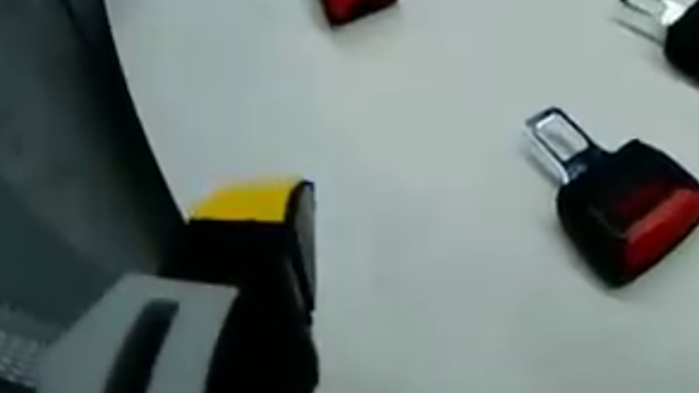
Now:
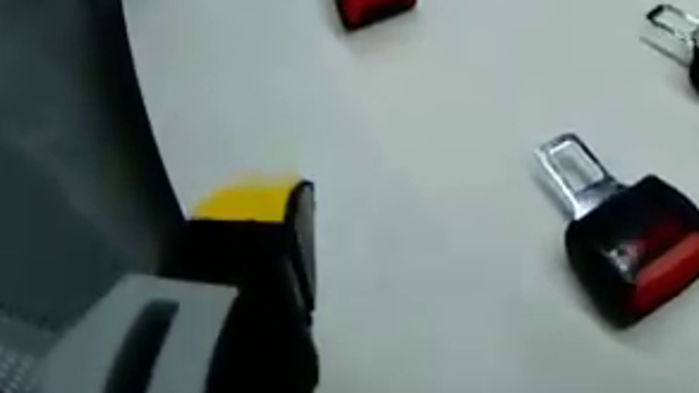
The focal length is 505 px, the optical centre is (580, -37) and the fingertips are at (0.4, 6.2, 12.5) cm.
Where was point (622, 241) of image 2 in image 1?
[611, 201]
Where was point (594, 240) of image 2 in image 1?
[584, 202]
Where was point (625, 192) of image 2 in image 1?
[611, 157]
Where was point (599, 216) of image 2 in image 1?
[587, 181]
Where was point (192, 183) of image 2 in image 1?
[189, 184]
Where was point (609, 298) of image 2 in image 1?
[601, 256]
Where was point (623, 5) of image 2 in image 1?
out of view
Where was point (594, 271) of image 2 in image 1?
[586, 231]
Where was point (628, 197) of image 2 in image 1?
[613, 161]
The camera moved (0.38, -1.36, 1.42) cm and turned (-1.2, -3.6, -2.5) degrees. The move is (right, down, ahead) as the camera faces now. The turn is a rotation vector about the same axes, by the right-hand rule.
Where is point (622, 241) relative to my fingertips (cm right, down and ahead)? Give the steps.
Same point in image 1: (611, 201)
Lens distortion: too large to triangulate
Depth ≈ 16.3 cm
Right of the camera ≈ 1.5 cm
Down from the camera ≈ 10.1 cm
Offset = (right, down, depth) − fingertips = (1.5, 10.1, 16.3) − (0.4, 6.2, 12.5) = (1.1, 3.9, 3.8) cm
Between the fingers? no
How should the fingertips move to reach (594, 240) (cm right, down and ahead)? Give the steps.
Same point in image 1: (584, 202)
Lens distortion: too large to triangulate
Depth ≈ 16.5 cm
Right of the camera ≈ 0.5 cm
Down from the camera ≈ 10.2 cm
Offset = (right, down, depth) − fingertips = (0.5, 10.2, 16.5) − (0.4, 6.2, 12.5) = (0.1, 4.0, 4.0) cm
Between the fingers? no
